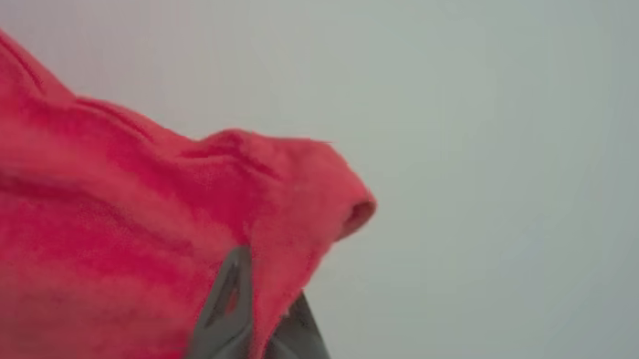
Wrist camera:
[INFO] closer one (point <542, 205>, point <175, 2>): point <175, 2>
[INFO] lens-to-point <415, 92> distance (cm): 18.6
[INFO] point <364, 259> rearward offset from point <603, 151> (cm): 3.0
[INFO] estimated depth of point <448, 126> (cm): 19.1
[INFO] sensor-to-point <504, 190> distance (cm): 20.2
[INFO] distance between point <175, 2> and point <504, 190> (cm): 15.6
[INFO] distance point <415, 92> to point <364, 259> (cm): 8.3
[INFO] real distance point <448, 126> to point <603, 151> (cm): 5.9
